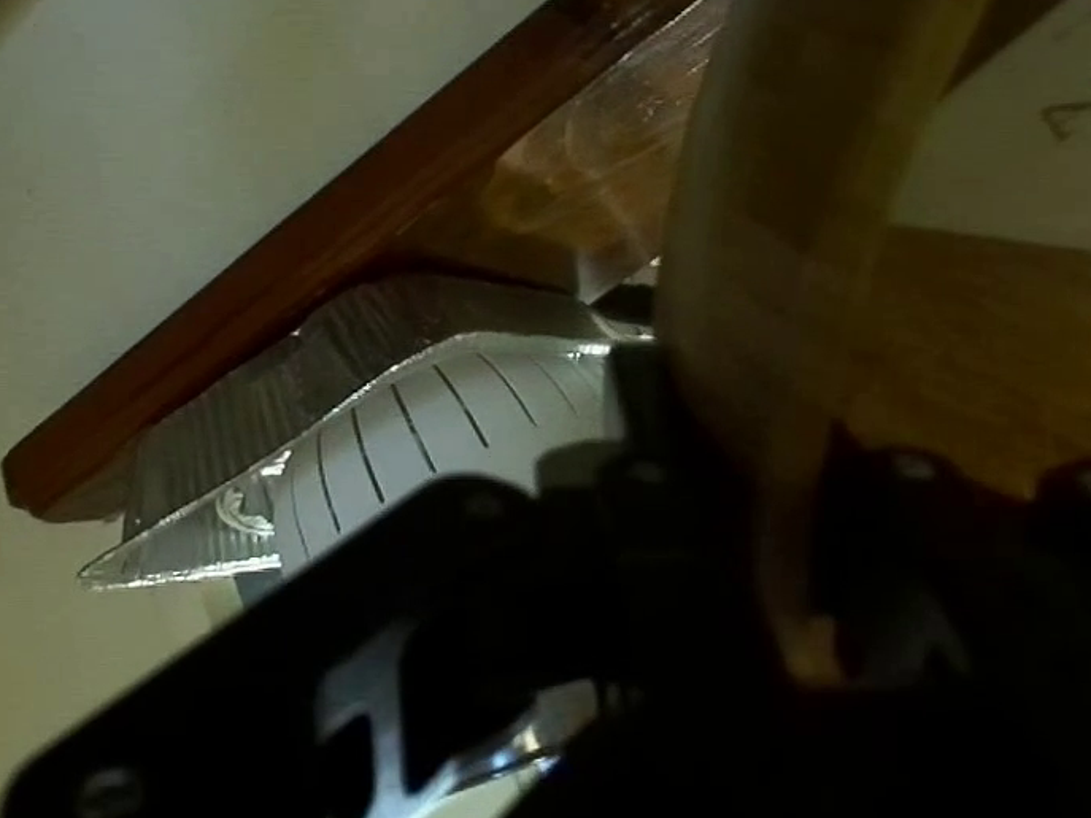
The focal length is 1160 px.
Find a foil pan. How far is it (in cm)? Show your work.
Pixel: (402, 323)
Endpoints: (81, 572), (531, 291)
Apparent size = √((531 − 81)² + (572 − 291)²) = 531 px
True size ≈ 25.8 cm
Depth = focal length × true size ÷ apparent size = 1160 × 25.8 ÷ 531 = 56.4 cm
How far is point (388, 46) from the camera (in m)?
0.643
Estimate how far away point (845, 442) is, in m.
0.132
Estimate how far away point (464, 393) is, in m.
0.544
